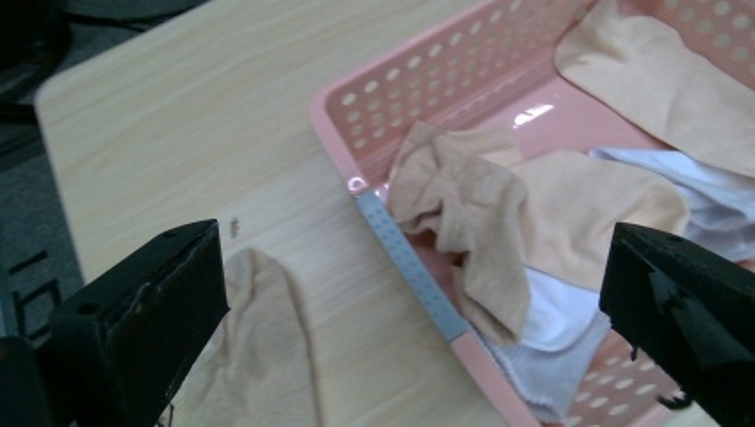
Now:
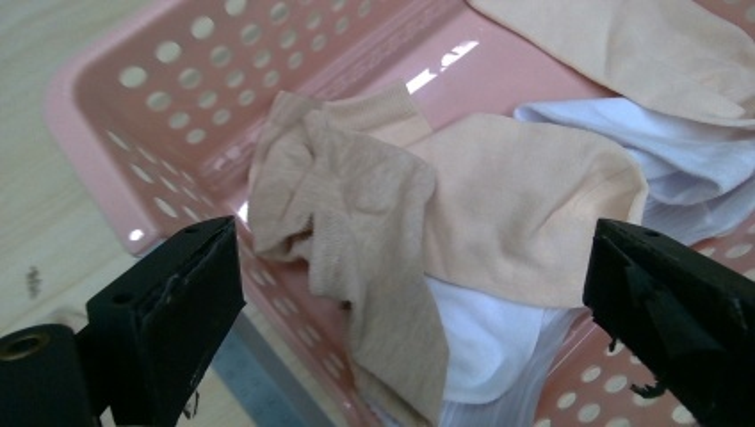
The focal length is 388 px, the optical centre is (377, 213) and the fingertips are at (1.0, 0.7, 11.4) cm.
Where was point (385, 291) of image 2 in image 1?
[488, 254]
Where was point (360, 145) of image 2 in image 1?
[472, 162]
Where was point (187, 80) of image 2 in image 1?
[372, 106]
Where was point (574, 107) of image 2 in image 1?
[637, 153]
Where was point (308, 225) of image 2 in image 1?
[438, 206]
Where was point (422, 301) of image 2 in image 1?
[515, 261]
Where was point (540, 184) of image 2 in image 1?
[605, 202]
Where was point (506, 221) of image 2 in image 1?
[577, 225]
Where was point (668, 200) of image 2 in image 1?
[707, 226]
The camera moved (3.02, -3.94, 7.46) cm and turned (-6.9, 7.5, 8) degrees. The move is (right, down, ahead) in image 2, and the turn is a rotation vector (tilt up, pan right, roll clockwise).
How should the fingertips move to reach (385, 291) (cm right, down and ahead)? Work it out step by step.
Match in image 1: (488, 254)
Lens distortion: small
Without the rotation = (488, 254) rotated by (6.9, -7.5, -8) degrees = (436, 195)
Parallax in y = 195 - 291 = -96 px
Pixels from centre = 195 - 213 = -18 px
Depth = (focal length * move down - pixels from centre * move ahead) / parallax = (388 * (-3.94) - (-18) * 7.46) / (-96) = (-1528.72 - (-134.28)) / (-96) = -1394.44 / (-96) = 14.5 cm
Right of the camera = (x - centre x) * depth / focal length = (385 - 377) * 14.5 / 388 = 0.3 cm
Down from the camera = (y - centre y) * depth / focal length = (291 - 213) * 14.5 / 388 = 2.9 cm
From the fingertips = (right, down, depth) - fingertips = (0.3, 2.9, 14.5) - (1.0, 0.7, 11.4) = (-0.7, 2.2, 3.1) cm
Would the fingertips close on that exact spot? no
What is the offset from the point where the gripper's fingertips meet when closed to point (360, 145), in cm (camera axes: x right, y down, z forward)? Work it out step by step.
Match in image 1: (472, 162)
Lens distortion: small
Without the rotation = (472, 162) rotated by (6.9, -7.5, -8) degrees = (410, 106)
Parallax in x = 410 - 360 = 50 px
Pixels from centre = 410 - 377 = 33 px
Depth = (focal length * move right - pixels from centre * move ahead) / parallax = (388 * 3.02 - 33 * 7.46) / 50 = (1171.76 - 246.18) / 50 = 925.58 / 50 = 18.5 cm
Right of the camera = (x - centre x) * depth / focal length = (360 - 377) * 18.5 / 388 = -0.8 cm
Down from the camera = (y - centre y) * depth / focal length = (145 - 213) * 18.5 / 388 = -3.2 cm
From the fingertips = (right, down, depth) - fingertips = (-0.8, -3.2, 18.5) - (1.0, 0.7, 11.4) = (-1.8, -3.9, 7.1) cm
Would the fingertips close on that exact spot? no
